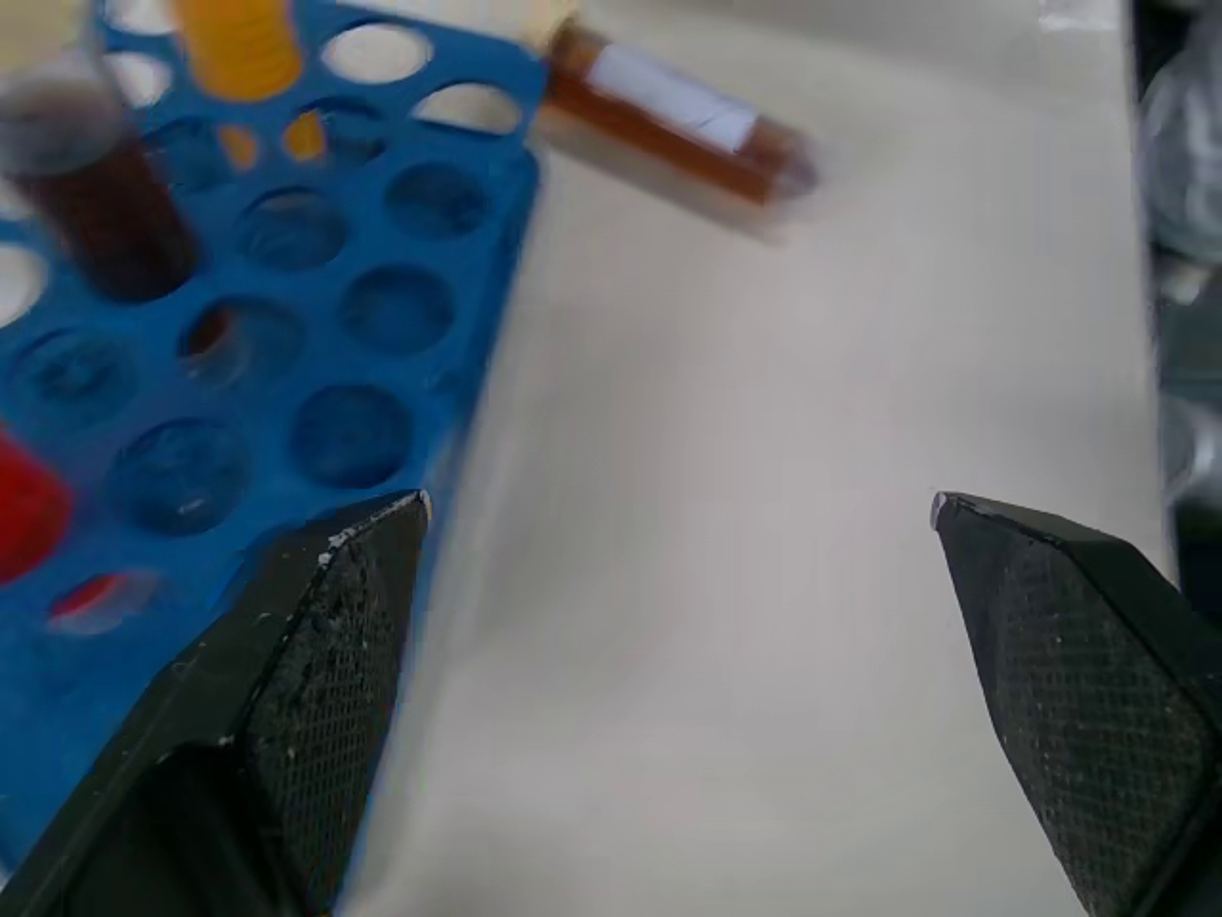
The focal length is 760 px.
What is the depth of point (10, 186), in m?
0.150
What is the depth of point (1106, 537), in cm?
7.5
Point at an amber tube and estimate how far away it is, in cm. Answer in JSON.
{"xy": [617, 90], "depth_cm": 25.7}
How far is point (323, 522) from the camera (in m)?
0.081
